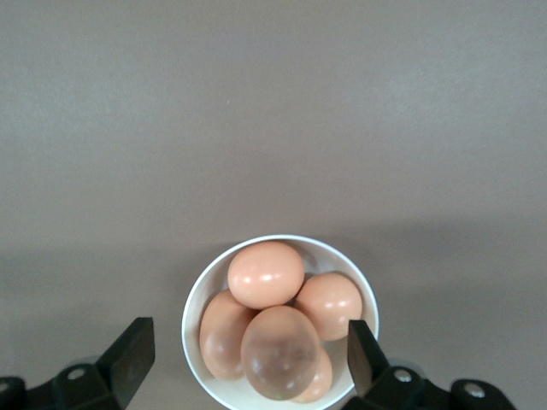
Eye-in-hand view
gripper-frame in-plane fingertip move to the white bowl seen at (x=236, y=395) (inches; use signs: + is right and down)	[-0.5, 2.3]
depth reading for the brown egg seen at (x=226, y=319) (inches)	7.5
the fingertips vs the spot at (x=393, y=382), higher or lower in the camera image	higher
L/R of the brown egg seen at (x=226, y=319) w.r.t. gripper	left
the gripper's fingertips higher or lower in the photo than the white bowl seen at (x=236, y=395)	higher
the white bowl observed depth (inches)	7.9
